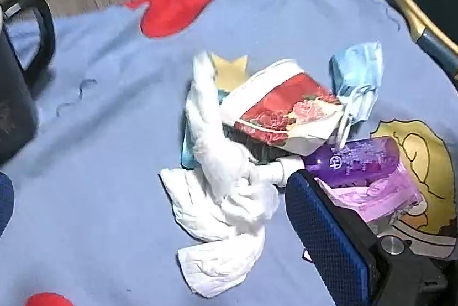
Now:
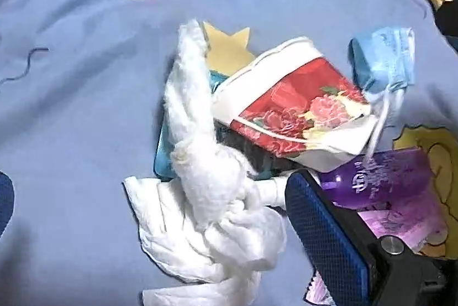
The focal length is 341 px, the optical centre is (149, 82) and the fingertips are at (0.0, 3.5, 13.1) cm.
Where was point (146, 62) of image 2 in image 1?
[170, 86]
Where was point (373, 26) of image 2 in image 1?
[349, 43]
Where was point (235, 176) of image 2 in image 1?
[239, 161]
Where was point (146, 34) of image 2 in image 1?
[168, 65]
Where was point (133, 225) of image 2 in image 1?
[168, 203]
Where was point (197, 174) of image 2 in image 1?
[212, 160]
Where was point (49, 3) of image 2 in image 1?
[91, 46]
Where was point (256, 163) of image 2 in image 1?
[256, 154]
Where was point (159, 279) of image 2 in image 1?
[190, 241]
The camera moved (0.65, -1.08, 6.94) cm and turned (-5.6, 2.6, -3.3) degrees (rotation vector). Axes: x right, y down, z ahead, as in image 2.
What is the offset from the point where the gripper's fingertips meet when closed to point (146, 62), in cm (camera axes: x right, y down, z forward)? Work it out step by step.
In image 1: (170, 86)
Lens distortion: small
Without the rotation = (170, 86) rotated by (5.6, -2.6, 3.3) degrees = (155, 53)
Shift in x = 155 - 146 = 9 px, too small to triangulate
Estimated depth ≈ 20.6 cm
Right of the camera = (x - centre x) * depth / focal length = (146 - 149) * 20.6 / 341 = -0.2 cm
Down from the camera = (y - centre y) * depth / focal length = (62 - 82) * 20.6 / 341 = -1.2 cm
Offset = (right, down, depth) - fingertips = (-0.2, -1.2, 20.6) - (0.0, 3.5, 13.1) = (-0.2, -4.7, 7.5) cm
Is that point where the fingertips would close? no
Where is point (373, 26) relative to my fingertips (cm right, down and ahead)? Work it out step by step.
In image 1: (349, 43)
Lens distortion: too large to triangulate
Estimated depth ≈ 24.2 cm
Right of the camera ≈ 19.1 cm
Down from the camera ≈ -4.8 cm
Offset = (right, down, depth) - fingertips = (19.1, -4.8, 24.2) - (0.0, 3.5, 13.1) = (19.1, -8.3, 11.1) cm
Is that point where the fingertips would close? no
